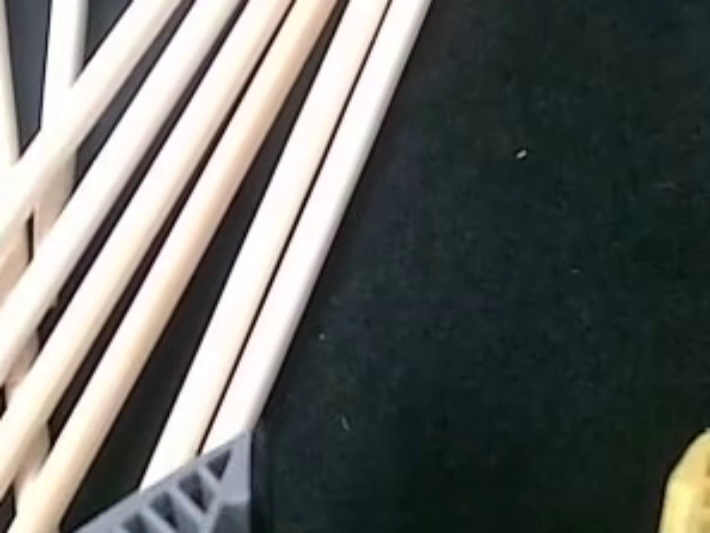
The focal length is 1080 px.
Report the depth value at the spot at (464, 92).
16.8 centimetres

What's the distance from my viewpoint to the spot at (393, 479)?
15.3 centimetres

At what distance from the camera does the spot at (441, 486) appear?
15.2 centimetres

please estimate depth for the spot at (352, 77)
16.8 centimetres

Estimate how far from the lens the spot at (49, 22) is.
17.6 centimetres

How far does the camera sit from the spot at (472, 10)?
17.2 centimetres

